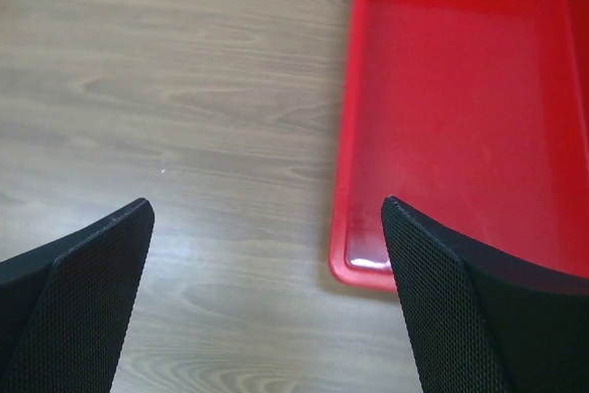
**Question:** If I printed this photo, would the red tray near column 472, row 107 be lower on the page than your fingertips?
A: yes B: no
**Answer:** B: no

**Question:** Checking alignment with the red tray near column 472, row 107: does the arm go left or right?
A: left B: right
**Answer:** B: right

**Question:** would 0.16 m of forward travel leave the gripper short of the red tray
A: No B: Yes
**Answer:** B: Yes

